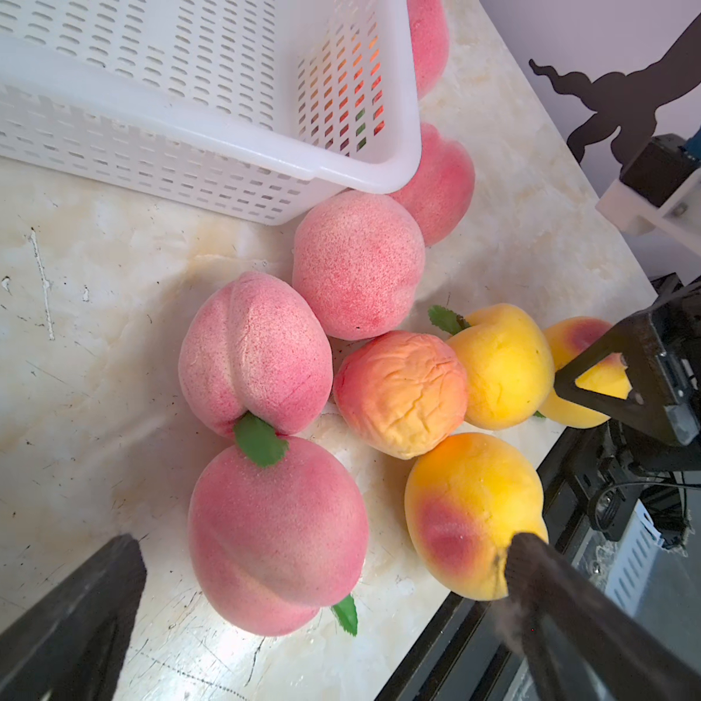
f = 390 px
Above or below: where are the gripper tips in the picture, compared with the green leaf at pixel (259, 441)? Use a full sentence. In the picture, the gripper tips are below the green leaf at pixel (259, 441).
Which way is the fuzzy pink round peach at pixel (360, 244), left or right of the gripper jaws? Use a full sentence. To line up with the fuzzy pink round peach at pixel (360, 244), the gripper must shift right.
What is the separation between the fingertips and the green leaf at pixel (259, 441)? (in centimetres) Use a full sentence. The green leaf at pixel (259, 441) sits 7 cm from the gripper's fingertips.
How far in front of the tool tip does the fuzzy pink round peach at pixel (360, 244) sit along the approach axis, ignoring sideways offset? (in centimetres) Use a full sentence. Ignoring sideways offset, the fuzzy pink round peach at pixel (360, 244) is ahead of the fingertips along the gripper's axis by 14 cm.
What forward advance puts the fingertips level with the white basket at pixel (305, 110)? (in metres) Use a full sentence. Counting only the direction the gripper points, the white basket at pixel (305, 110) is ahead of the jaw tips by 0.26 m.
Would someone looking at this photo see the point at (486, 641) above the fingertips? No.
